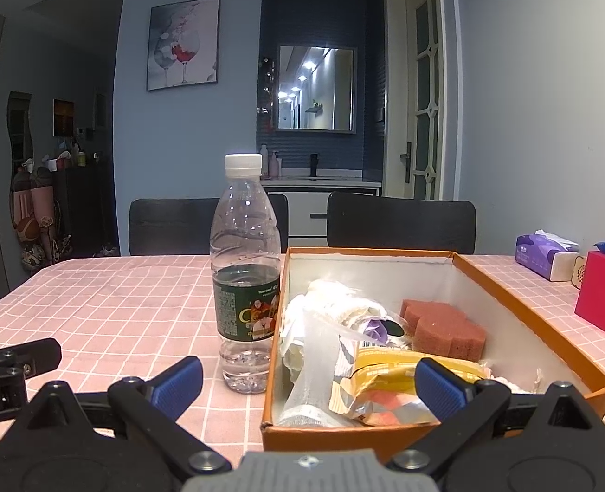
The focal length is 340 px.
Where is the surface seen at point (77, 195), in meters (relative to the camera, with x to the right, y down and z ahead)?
(-2.132, -0.523, 2.795)

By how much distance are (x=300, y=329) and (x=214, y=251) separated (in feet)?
0.334

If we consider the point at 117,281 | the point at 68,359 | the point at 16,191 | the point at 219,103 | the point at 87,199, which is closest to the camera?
the point at 68,359

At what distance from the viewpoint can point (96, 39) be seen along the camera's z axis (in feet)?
9.527

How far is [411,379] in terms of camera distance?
8.53 inches

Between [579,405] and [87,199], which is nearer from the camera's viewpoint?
[579,405]

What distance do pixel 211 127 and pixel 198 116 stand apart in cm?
11.1

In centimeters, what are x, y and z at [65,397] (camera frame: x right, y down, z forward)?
(-6.2, 3.8, 6.9)

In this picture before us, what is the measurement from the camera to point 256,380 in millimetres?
322

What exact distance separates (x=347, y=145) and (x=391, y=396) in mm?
2634

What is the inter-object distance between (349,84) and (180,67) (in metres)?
1.324

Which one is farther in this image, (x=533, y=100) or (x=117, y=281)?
(x=533, y=100)

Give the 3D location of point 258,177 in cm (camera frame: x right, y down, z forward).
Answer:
(-3.8, -5.9, 29.3)

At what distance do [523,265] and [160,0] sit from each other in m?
2.414

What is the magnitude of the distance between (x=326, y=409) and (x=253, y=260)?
5.43 inches

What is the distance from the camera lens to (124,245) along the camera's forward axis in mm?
2115

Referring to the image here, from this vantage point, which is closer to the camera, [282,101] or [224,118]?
[224,118]

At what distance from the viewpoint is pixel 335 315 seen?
0.330 meters

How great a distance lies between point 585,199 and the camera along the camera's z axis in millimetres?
632

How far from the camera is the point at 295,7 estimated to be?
92.02 inches

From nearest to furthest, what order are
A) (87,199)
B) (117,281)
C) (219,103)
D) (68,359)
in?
(68,359) < (117,281) < (219,103) < (87,199)

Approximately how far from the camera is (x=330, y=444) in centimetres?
13.4

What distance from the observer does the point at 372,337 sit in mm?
329
